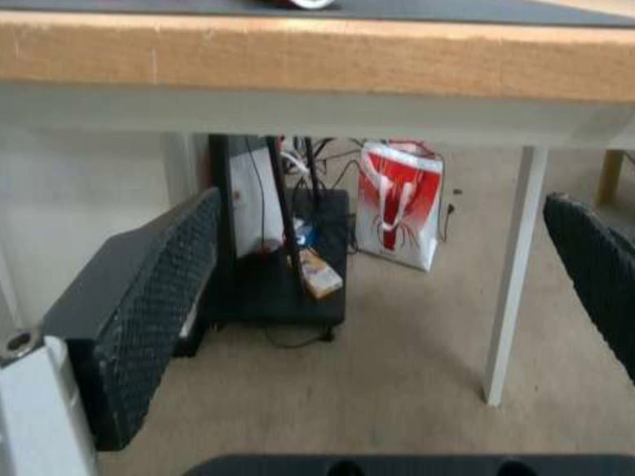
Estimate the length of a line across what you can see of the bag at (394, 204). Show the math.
Physical size ≈ 28.9 cm
Edge pixels: (358, 202), (438, 208)
Size in the image = √((438 - 358)² + (208 - 202)²) = 80 px
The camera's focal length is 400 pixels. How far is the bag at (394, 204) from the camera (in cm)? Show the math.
Depth = focal length × physical size / size in the image = 400 × 28.9 / 80 = 144.5 cm
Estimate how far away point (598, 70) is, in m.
0.175
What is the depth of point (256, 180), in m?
1.180
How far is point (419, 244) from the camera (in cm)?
139.3
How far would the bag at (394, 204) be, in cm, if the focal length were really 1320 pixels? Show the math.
Depth = focal length × physical size / size in the image = 1320 × 28.9 / 80 = 476.9 cm
